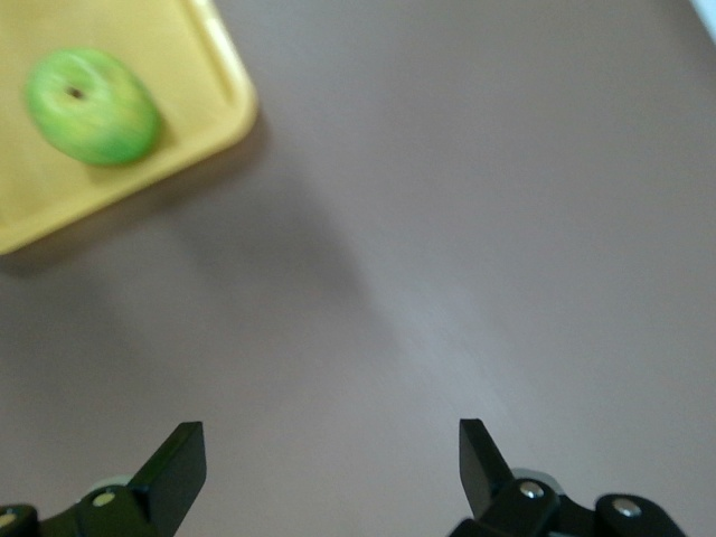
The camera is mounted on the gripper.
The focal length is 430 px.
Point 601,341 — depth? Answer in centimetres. Maybe 36.2 cm.
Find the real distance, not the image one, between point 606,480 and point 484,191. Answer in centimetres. The distance is about 26.4 cm.
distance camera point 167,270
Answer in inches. Looks like 14.3 in.
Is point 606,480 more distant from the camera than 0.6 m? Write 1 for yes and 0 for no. 0
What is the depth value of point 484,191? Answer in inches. That's 14.3 in.
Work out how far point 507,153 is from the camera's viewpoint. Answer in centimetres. Roughly 36.4 cm from the viewpoint.
